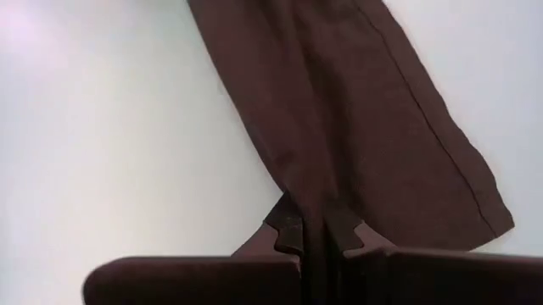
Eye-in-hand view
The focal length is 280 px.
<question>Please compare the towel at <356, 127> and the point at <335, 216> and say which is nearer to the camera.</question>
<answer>the point at <335, 216></answer>
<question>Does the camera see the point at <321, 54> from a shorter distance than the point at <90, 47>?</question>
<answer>yep</answer>
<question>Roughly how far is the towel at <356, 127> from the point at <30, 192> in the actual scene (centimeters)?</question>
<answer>22.8 cm</answer>
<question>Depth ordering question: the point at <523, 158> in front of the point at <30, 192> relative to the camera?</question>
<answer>yep</answer>
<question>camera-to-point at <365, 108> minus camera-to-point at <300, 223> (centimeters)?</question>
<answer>5.2 cm</answer>
